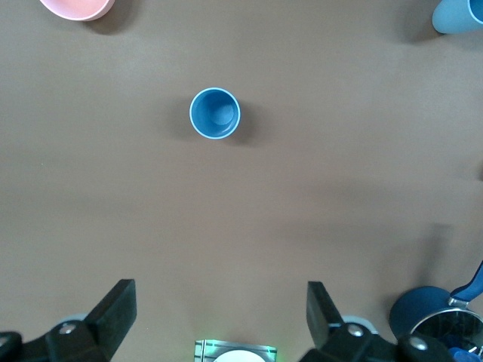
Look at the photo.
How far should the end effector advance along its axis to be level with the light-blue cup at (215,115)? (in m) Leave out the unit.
0.410
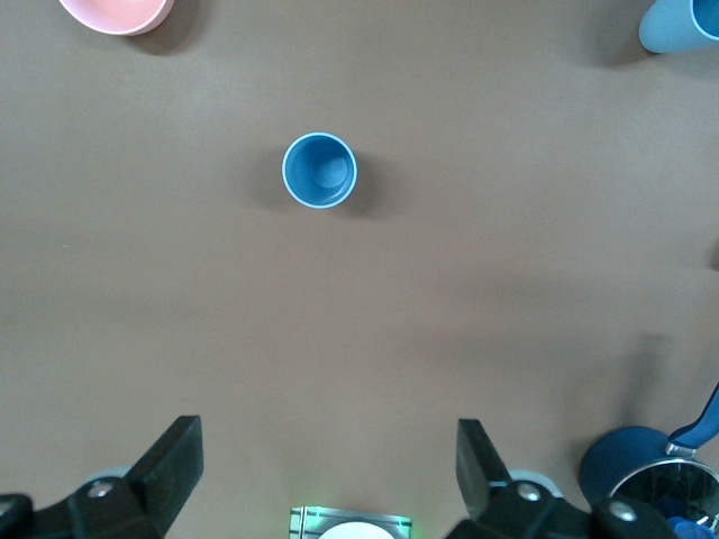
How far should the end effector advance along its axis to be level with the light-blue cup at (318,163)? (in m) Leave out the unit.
0.412
